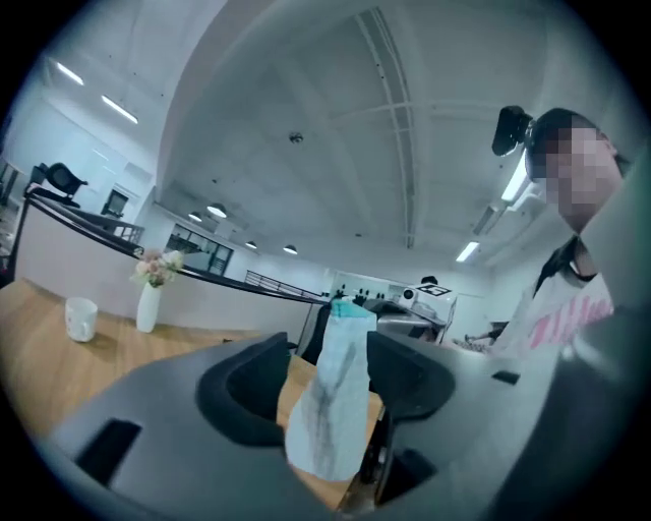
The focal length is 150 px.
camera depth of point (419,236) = 4.06 m
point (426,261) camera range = 4.57 m
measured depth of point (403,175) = 2.24 m
